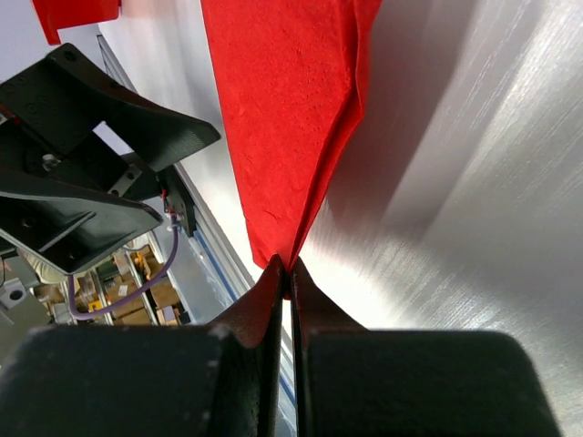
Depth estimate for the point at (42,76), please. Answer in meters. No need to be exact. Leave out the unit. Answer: 0.23
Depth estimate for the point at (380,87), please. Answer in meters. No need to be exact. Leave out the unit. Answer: 0.11
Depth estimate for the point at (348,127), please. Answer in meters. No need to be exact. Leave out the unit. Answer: 0.11
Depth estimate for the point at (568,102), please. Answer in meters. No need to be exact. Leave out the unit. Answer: 0.07
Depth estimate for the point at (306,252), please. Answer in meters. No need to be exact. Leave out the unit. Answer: 0.20
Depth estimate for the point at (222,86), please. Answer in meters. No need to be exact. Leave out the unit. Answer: 0.16
